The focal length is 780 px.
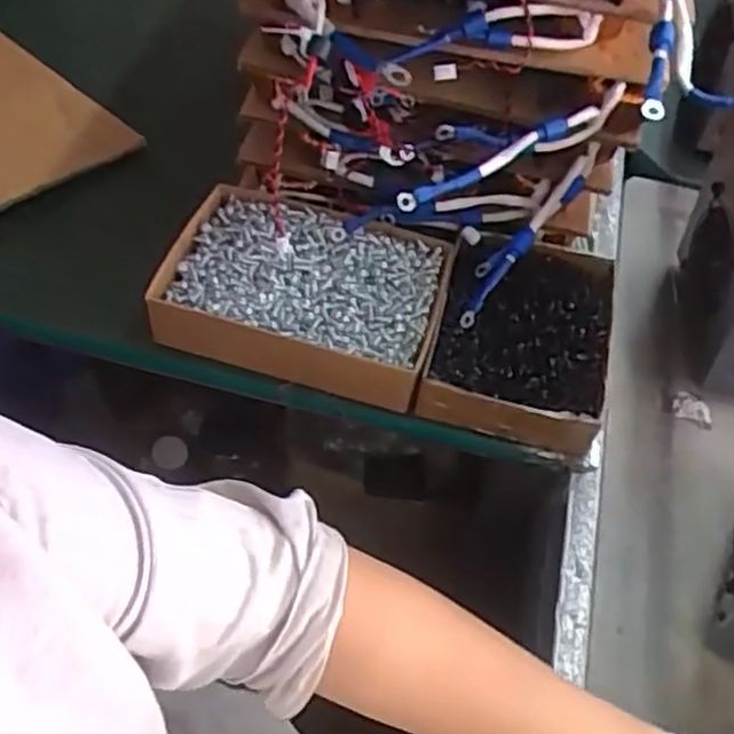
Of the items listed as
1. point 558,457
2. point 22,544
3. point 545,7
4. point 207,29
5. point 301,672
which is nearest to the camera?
point 22,544

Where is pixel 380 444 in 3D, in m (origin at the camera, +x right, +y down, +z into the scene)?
(0.016, 0.090, 0.906)

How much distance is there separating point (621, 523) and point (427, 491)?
490 millimetres

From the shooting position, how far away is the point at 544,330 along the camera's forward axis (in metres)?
0.610

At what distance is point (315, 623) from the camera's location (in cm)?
37.7

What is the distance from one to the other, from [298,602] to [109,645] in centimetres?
9.9

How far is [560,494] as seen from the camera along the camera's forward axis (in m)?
0.558

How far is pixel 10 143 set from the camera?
29.30 inches

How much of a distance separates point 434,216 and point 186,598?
38.5 cm

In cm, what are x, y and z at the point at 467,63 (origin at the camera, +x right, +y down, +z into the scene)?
(6.9, -20.9, 53.5)

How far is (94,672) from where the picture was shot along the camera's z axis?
0.303m

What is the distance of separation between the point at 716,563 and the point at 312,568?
305mm

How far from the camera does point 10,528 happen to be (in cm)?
26.1

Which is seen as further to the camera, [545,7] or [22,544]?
[545,7]

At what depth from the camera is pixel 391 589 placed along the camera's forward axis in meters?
0.414

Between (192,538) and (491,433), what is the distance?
278 mm

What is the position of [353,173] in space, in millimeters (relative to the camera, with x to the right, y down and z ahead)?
(-11, -158, 634)

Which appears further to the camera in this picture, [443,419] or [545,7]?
[443,419]

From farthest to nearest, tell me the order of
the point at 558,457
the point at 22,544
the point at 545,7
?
the point at 558,457 → the point at 545,7 → the point at 22,544

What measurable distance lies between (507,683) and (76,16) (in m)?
0.859

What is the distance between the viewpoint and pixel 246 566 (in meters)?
0.363

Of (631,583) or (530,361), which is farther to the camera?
(530,361)

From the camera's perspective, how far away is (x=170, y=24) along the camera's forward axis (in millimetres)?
896
